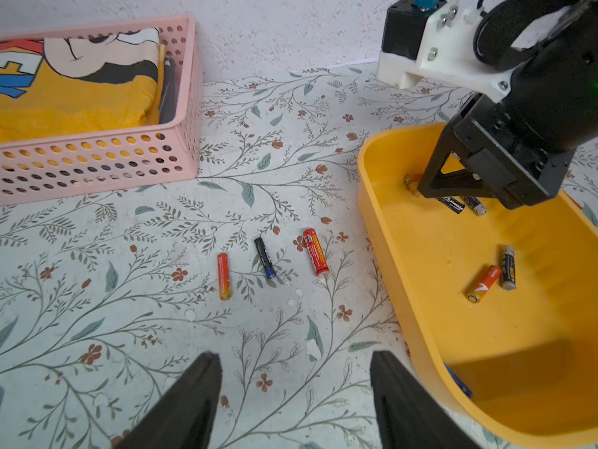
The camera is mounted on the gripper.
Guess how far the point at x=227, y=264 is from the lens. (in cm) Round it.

25

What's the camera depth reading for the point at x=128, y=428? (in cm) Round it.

19

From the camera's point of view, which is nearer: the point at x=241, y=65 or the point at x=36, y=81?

point at x=36, y=81

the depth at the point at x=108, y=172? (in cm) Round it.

29

